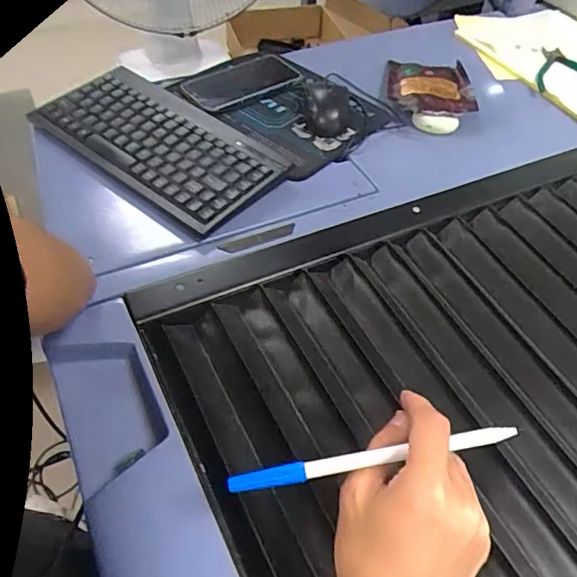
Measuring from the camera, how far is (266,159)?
0.583m

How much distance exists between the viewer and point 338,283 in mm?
519

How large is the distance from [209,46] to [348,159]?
85.5cm

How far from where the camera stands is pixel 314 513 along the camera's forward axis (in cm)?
37.7

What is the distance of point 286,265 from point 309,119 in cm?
24.4

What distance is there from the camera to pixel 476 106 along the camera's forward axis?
72.5 centimetres

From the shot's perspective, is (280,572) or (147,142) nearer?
(280,572)

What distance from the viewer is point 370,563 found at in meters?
0.274

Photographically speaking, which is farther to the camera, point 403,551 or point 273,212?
point 273,212

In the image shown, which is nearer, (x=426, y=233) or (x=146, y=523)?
(x=146, y=523)

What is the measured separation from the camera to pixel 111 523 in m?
0.368

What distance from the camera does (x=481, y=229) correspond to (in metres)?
0.575

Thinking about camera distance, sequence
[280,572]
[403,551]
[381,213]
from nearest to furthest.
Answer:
[403,551] < [280,572] < [381,213]

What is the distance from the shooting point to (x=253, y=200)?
0.553 meters

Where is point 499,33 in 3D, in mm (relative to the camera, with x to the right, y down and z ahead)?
(356, -430, 871)

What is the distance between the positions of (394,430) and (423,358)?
0.165 metres

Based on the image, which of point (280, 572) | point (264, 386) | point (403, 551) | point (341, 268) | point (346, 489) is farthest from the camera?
point (341, 268)

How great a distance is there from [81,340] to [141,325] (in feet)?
0.169

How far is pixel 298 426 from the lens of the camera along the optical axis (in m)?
0.439

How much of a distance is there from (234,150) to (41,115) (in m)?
0.237

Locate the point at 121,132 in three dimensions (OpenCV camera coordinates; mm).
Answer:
(-191, -179, 592)

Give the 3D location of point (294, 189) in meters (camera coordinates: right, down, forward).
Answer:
(0.006, -0.113, 0.590)

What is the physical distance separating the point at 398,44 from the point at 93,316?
0.631 m
